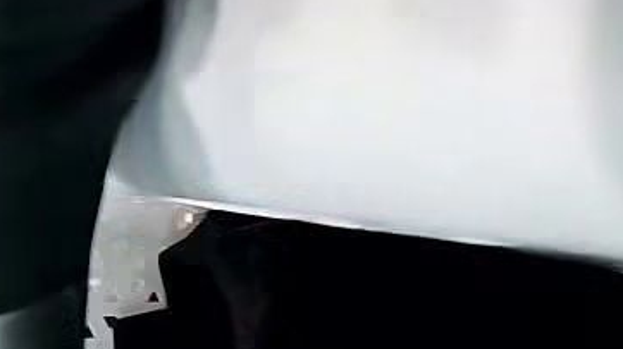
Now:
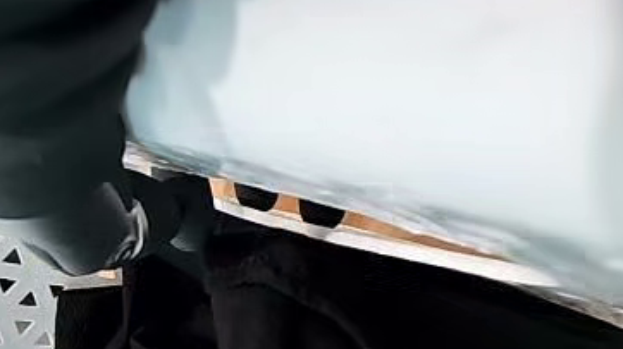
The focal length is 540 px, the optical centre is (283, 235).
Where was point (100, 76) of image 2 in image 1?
on the gripper
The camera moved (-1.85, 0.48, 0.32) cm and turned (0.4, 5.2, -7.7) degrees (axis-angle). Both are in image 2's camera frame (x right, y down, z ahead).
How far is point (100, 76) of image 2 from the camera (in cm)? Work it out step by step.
In image 1: it moves with the camera, so can't triangulate
Depth by eye ~ 6.3 cm
